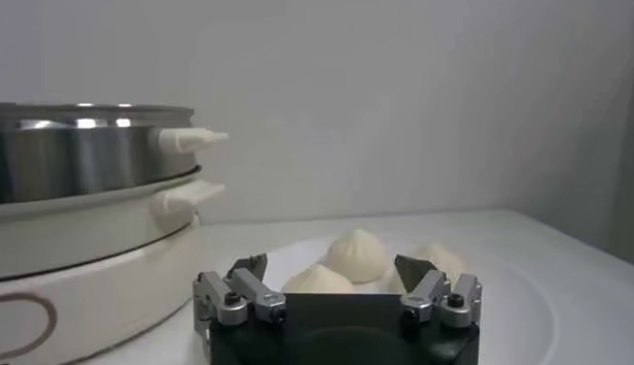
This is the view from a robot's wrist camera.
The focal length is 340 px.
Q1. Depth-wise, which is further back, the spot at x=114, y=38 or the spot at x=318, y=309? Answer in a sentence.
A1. The spot at x=114, y=38 is the farther one.

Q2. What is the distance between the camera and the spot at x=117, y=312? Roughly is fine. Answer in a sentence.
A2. I'd estimate 0.30 m.

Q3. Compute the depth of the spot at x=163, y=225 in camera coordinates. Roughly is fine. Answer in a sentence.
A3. I'd estimate 0.33 m.

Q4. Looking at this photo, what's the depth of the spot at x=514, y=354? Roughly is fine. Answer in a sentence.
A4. Its depth is about 0.27 m.

